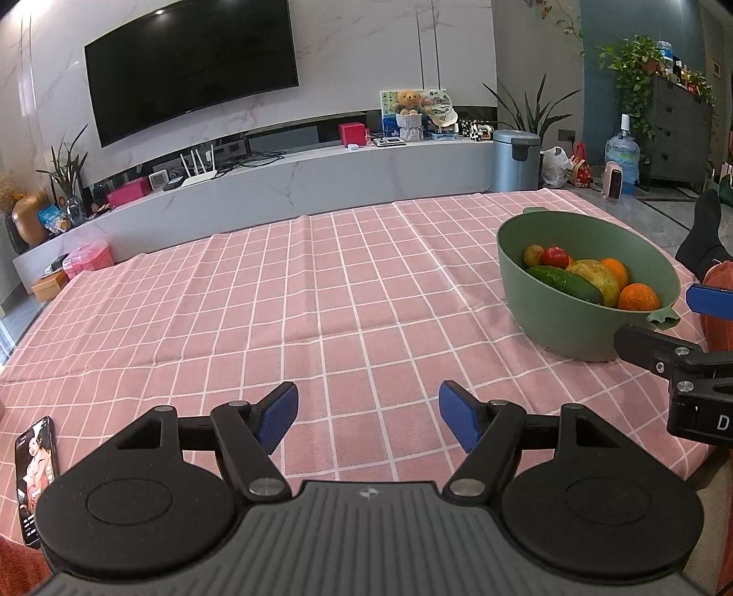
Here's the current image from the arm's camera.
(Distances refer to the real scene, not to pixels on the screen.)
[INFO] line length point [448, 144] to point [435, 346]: 162 cm.
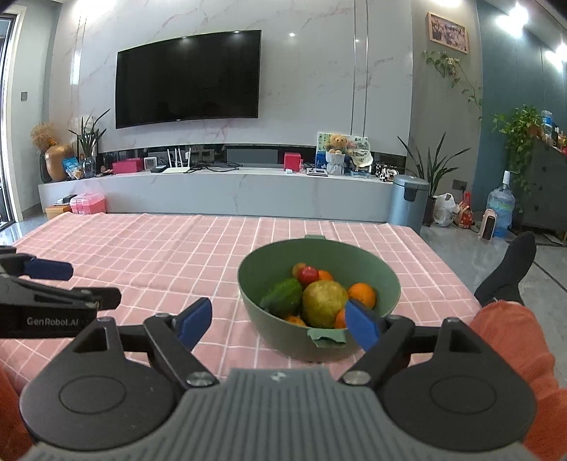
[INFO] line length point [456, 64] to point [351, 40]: 95 cm.
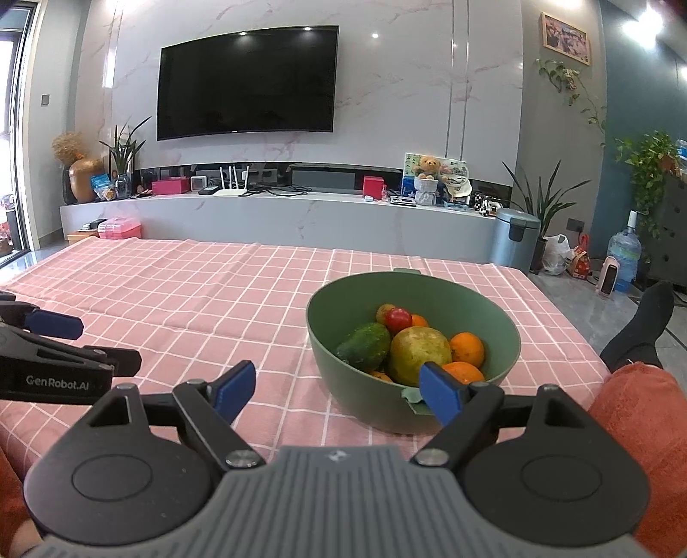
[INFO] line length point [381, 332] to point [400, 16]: 204 cm.
